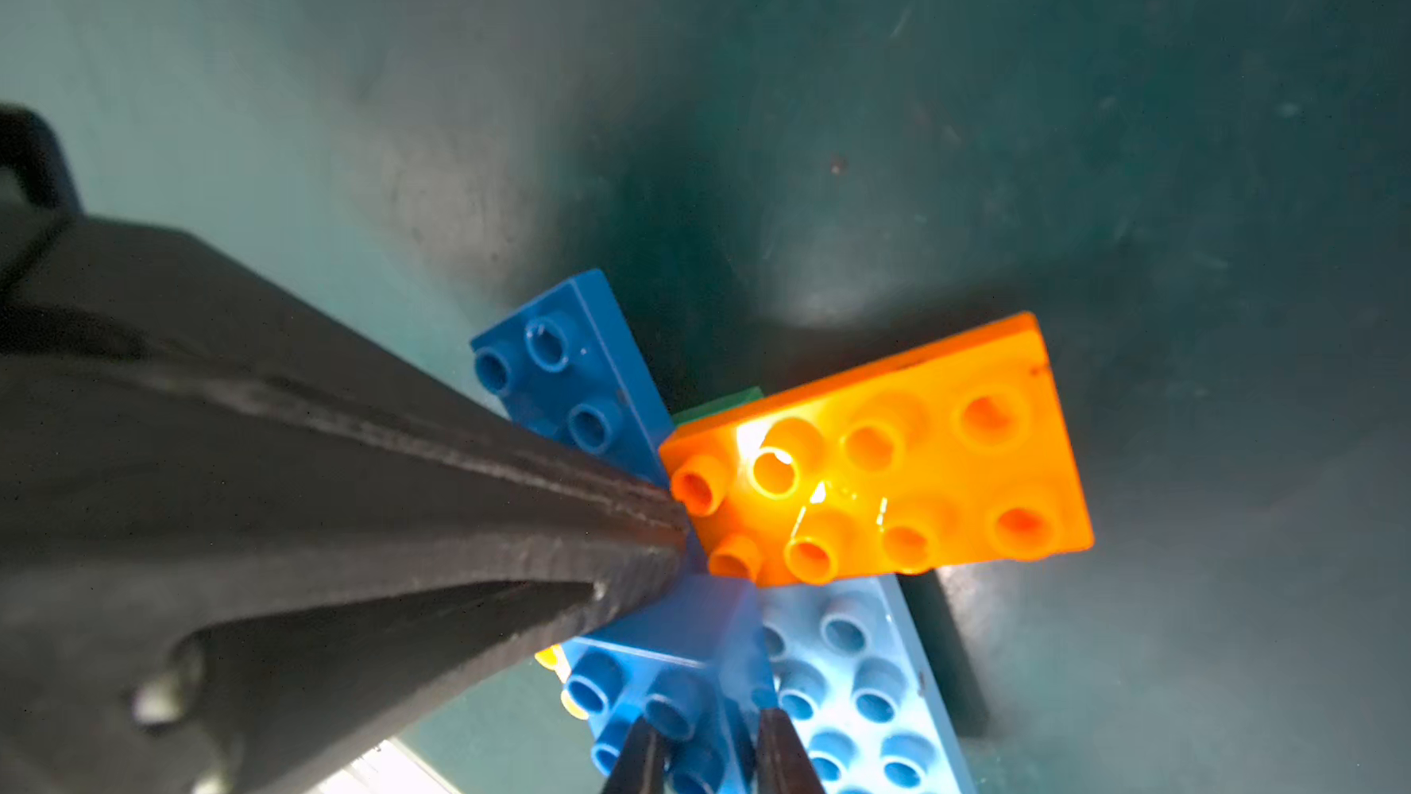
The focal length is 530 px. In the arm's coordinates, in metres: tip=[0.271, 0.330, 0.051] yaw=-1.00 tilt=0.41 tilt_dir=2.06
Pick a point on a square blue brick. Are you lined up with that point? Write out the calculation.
Square blue brick: pixel (858, 695)
Where the gripper would land: (692, 749)
Offset right in the picture: about 0.026 m
Offset up in the picture: about 0.000 m
Picture right, in the arm's axes = (cos(yaw), sin(yaw)) = (cos(-1.00), sin(-1.00)) = (0.540, -0.841)
Picture up, in the arm's axes = (-sin(yaw), cos(yaw)) = (0.841, 0.540)
Move = offset right * picture right + offset up * picture up = 0.026 * (0.540, -0.841) + 0.000 * (0.841, 0.540) = (0.014, -0.022) m
Goal = tip + move = (0.271, 0.330) + (0.014, -0.022) = (0.285, 0.308) m
Length of the move = sqrt(0.014^2 + (-0.022)^2) = 0.026 m
Lined up (within 0.02 m)? 0.026 >= 0.02, so no
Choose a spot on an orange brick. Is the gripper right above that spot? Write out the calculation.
Orange brick: pixel (906, 463)
Where the gripper would land: (692, 749)
Offset right in the picture: about 0.027 m
Offset up in the picture: about 0.047 m
Picture right, in the arm's axes = (cos(yaw), sin(yaw)) = (cos(-1.00), sin(-1.00)) = (0.540, -0.841)
Picture up, in the arm's axes = (-sin(yaw), cos(yaw)) = (0.841, 0.540)
Move = offset right * picture right + offset up * picture up = 0.027 * (0.540, -0.841) + 0.047 * (0.841, 0.540) = (0.054, 0.003) m
Goal = tip + move = (0.271, 0.330) + (0.054, 0.003) = (0.325, 0.333) m
Length of the move = sqrt(0.054^2 + 0.003^2) = 0.054 m
Lined up (within 0.02 m)? 0.054 >= 0.02, so no
